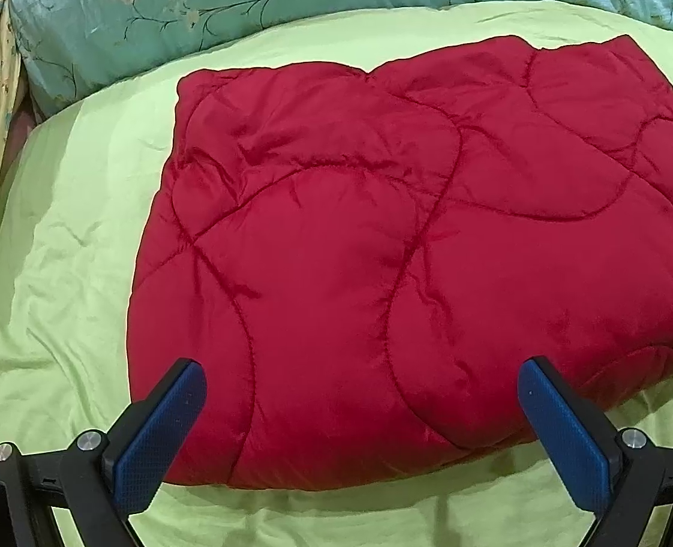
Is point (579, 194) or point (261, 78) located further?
point (261, 78)

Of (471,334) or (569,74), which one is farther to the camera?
(569,74)

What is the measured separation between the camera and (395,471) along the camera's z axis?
15.6cm

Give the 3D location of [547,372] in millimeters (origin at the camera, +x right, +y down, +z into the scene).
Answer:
(60, 30, 92)

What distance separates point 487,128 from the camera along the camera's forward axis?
0.204 m

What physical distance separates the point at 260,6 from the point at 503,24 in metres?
0.375

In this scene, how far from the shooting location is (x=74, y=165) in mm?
419

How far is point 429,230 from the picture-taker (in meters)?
0.178

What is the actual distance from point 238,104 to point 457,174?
0.158 meters

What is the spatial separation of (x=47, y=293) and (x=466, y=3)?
2.361ft

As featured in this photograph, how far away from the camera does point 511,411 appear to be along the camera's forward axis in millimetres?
138

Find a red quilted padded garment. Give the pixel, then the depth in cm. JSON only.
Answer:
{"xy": [428, 244], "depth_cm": 17.4}

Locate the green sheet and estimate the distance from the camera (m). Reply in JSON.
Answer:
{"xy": [79, 244], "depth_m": 0.344}

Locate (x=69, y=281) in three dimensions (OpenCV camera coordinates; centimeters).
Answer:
(-28.5, 1.3, 31.9)

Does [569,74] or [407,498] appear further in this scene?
[569,74]

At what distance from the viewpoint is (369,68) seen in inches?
15.83

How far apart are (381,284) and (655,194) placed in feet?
0.590

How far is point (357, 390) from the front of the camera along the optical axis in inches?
5.88

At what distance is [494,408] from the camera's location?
138mm
